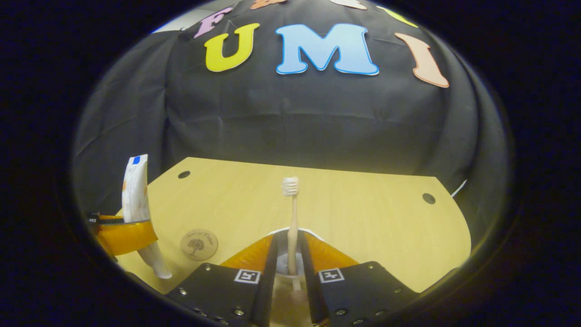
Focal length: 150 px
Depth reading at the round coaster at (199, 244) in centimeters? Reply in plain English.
Depth: 21.1 centimeters.
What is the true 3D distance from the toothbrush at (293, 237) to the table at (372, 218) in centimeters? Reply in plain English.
That's roughly 23.8 centimeters.
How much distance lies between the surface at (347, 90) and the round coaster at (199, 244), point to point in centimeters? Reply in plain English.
That's roughly 61.5 centimeters.
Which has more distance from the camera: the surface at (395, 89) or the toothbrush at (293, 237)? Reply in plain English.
The surface at (395, 89), it's more distant.
